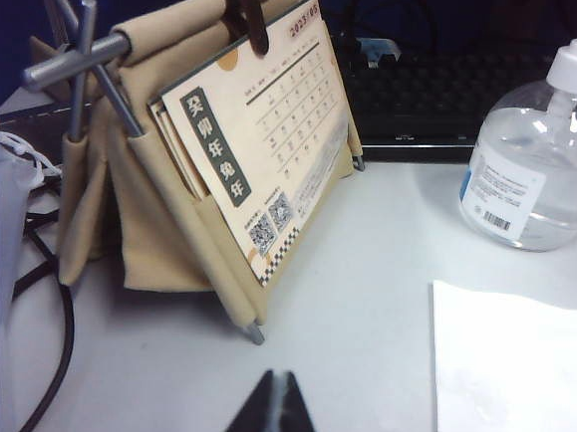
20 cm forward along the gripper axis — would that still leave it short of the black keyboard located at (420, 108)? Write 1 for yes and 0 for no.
1

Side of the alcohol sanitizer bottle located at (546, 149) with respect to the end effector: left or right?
right

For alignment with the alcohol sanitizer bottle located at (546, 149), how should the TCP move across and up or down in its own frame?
right 14.6 cm, down 3.2 cm

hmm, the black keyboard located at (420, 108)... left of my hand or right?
right

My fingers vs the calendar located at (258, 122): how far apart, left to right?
left 2.9 cm

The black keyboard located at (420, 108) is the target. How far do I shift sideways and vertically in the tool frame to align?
right 9.1 cm, down 4.4 cm

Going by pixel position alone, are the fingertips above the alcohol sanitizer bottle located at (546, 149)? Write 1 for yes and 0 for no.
0

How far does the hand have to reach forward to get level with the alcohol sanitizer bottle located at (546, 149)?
19.9 cm

